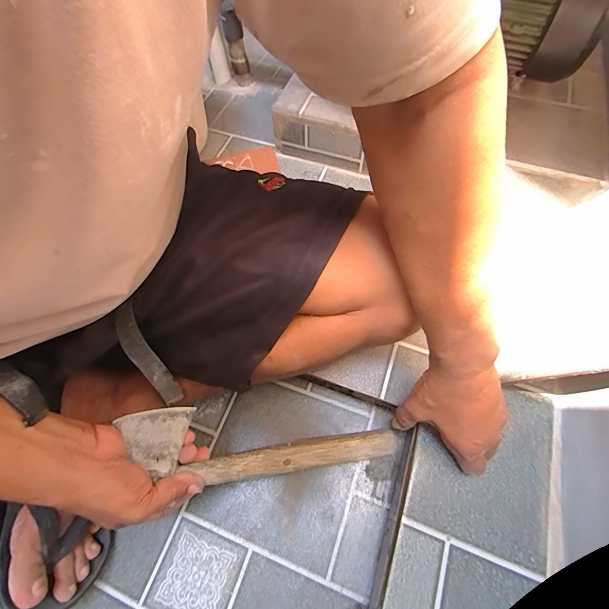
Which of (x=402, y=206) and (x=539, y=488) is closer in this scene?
(x=402, y=206)

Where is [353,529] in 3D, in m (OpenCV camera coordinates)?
(0.061, 0.280, 0.412)

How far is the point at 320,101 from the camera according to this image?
0.531 metres

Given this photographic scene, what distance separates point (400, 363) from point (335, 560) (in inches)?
9.87

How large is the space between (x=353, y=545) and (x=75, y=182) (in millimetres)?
462

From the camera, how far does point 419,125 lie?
0.673 ft

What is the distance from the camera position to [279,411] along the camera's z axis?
482 millimetres

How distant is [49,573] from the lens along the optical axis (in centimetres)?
34.6

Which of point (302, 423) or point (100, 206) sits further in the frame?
point (302, 423)

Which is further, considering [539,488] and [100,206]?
[539,488]

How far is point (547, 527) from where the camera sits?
0.360 metres

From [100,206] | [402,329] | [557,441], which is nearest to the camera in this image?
[100,206]

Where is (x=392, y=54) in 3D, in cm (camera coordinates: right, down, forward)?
(4.4, -12.6, 16.7)

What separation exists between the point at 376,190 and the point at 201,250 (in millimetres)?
168

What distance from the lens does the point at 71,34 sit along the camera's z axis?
111mm

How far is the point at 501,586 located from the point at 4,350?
19.71 inches

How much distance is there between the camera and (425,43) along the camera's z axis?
0.538 feet

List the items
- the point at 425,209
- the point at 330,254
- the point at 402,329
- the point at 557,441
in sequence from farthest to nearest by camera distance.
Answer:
the point at 557,441, the point at 402,329, the point at 330,254, the point at 425,209

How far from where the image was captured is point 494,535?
0.357 metres

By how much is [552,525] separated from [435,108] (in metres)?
0.437

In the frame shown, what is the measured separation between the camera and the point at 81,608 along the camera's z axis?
0.389 metres

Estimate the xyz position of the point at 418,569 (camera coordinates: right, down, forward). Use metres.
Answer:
(0.119, 0.276, 0.345)

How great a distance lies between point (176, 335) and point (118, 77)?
244 millimetres
